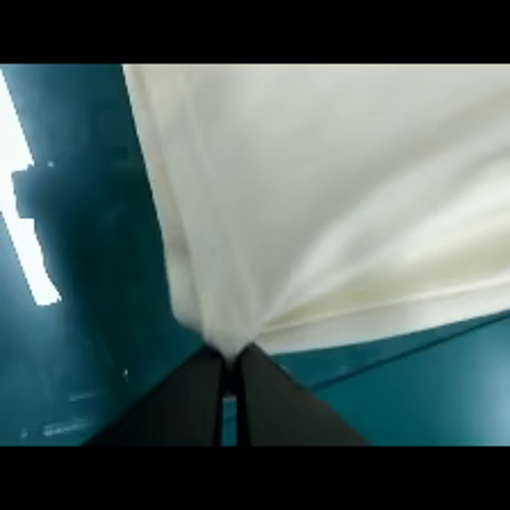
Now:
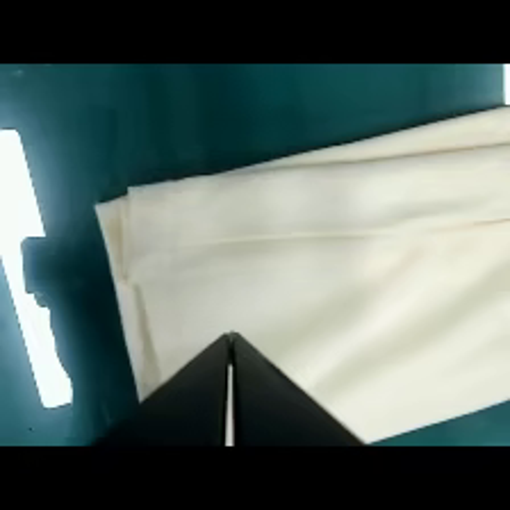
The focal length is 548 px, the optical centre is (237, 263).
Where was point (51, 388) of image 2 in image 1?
out of view
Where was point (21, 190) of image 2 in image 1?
out of view
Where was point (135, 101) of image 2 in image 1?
out of view
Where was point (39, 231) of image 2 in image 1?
out of view
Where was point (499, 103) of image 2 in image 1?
out of view
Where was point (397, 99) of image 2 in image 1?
out of view
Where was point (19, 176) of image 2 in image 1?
out of view
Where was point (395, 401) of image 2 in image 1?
out of view
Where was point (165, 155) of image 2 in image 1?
out of view
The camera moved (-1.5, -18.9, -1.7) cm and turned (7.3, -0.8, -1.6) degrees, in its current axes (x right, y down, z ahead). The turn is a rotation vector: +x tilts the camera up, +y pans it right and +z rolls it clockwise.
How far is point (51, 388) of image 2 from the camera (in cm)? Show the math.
Same point in image 1: out of view, so can't triangulate
Depth by eye: about 24.4 cm
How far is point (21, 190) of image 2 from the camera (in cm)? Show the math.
Same point in image 1: out of view, so can't triangulate
Depth by eye: about 22.6 cm
